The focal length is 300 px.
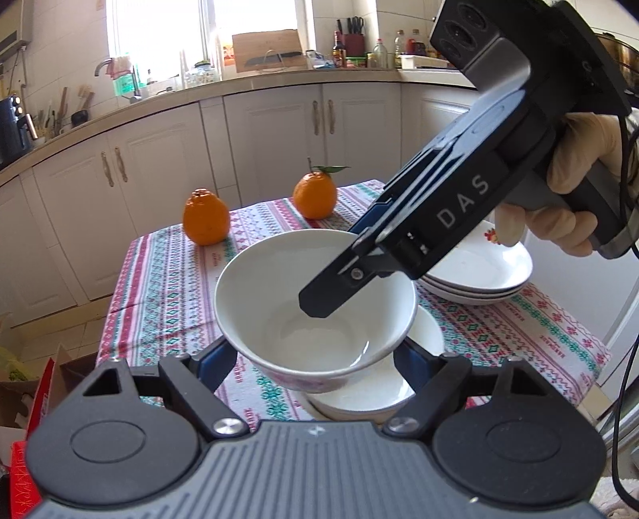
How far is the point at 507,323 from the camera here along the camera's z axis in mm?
289

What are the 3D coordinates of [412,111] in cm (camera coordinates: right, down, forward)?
(40.9, -67.2, 110.3)

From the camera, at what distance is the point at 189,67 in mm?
1122

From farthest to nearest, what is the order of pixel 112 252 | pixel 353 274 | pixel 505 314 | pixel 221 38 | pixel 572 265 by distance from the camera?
1. pixel 221 38
2. pixel 112 252
3. pixel 572 265
4. pixel 505 314
5. pixel 353 274

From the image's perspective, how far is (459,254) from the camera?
0.40m

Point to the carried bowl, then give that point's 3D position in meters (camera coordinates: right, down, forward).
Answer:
(306,343), at (-0.006, 0.044, 0.175)

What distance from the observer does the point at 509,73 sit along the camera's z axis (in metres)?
0.10

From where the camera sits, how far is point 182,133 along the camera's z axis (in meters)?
0.93

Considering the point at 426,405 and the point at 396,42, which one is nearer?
the point at 426,405

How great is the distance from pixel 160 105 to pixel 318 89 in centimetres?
59.4

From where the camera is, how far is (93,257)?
101.0 cm

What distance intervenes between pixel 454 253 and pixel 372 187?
0.986 feet

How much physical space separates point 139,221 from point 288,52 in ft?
3.59

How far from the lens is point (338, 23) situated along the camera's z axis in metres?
1.20

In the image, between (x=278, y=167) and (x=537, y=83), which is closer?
(x=537, y=83)

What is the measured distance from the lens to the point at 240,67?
118.3cm

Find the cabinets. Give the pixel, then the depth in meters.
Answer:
(272,132), 1.049 meters

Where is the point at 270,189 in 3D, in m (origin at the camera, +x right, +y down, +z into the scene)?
(-0.190, -0.326, 1.178)

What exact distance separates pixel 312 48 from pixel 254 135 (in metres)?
0.78
